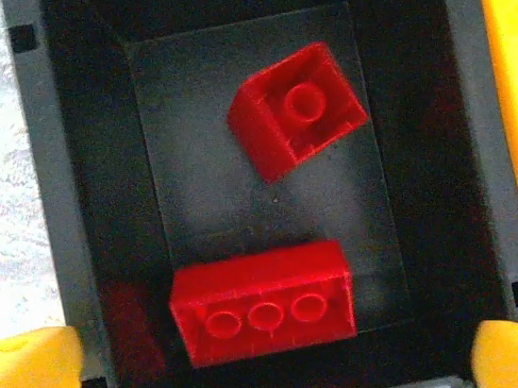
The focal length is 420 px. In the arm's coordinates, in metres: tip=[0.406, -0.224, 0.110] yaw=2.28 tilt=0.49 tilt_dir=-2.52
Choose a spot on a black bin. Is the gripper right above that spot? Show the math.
Black bin: at (62, 180)
Going straight down, the gripper lands at: (268, 298)
Offset right in the image ≈ -0.053 m
Offset up in the image ≈ 0.039 m
Image right, in the arm's axes = (cos(yaw), sin(yaw)) = (cos(2.28), sin(2.28)) = (-0.651, 0.759)
Image up, in the arm's axes = (-sin(yaw), cos(yaw)) = (-0.759, -0.651)
Move = offset right × image right + offset up × image up = -0.053 × (-0.651, 0.759) + 0.039 × (-0.759, -0.651) = (0.005, -0.066) m
Goal = tip + move = (0.406, -0.224) + (0.005, -0.066) = (0.411, -0.290) m
Length of the move = √(0.005² + (-0.066)²) = 0.066 m
Lined up (within 0.02 m)? 0.066 ≥ 0.02, so no
